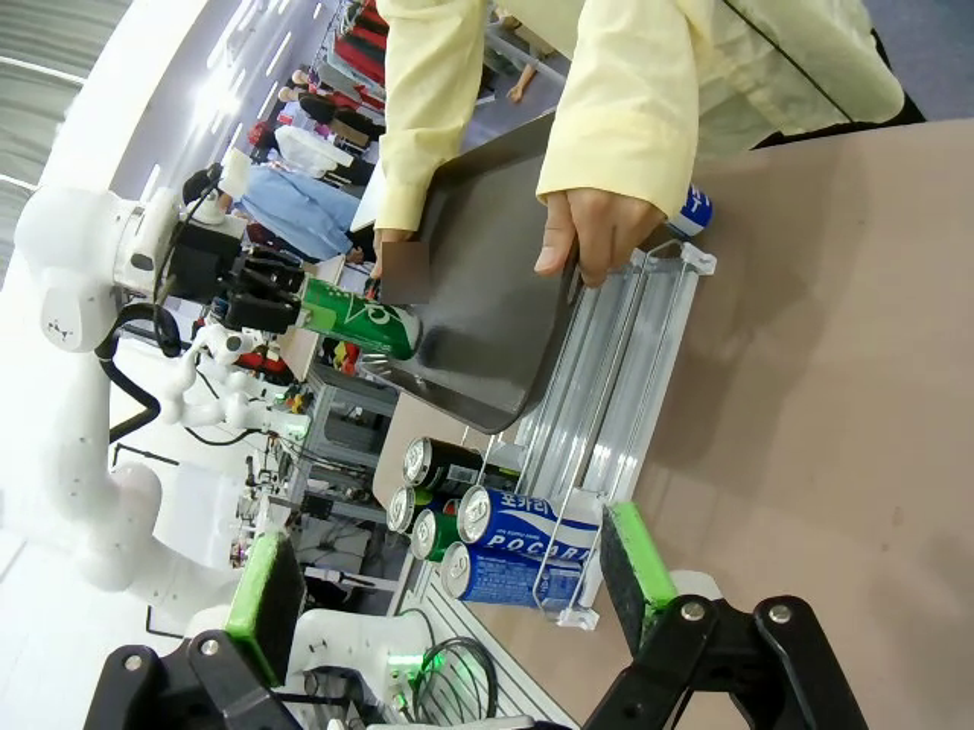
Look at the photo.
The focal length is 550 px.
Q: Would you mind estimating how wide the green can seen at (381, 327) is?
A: 1.8 in
